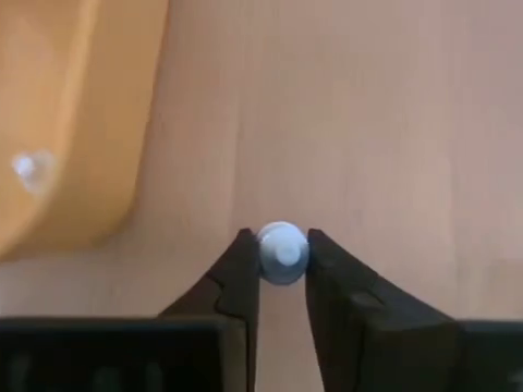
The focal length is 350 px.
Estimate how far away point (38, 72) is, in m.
0.168
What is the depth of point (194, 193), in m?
0.155
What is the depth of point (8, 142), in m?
0.161
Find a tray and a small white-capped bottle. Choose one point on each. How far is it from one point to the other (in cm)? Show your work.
Tray: pixel (59, 142), depth ~ 8.0 cm
Small white-capped bottle: pixel (280, 249), depth ~ 9.3 cm
Difference across the image ~ 5.8 cm
Depth difference = 9.3 - 8.0 = 1.3 cm
Distance = sqrt(difference across the image**2 + depth difference**2) = sqrt(5.8**2 + 1.3**2) = 5.9 cm
